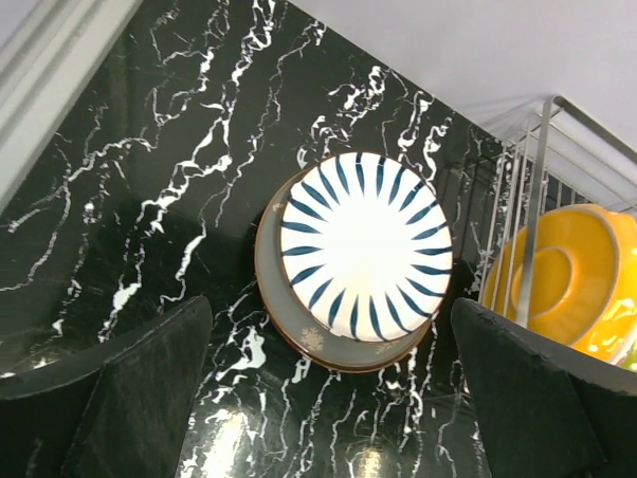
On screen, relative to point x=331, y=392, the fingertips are higher.
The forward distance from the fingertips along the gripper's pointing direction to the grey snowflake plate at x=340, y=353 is 0.107 m.
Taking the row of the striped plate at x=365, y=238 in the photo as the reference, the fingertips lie below it.
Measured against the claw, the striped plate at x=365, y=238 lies right.
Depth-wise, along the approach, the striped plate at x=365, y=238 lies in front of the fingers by 0.220 m.
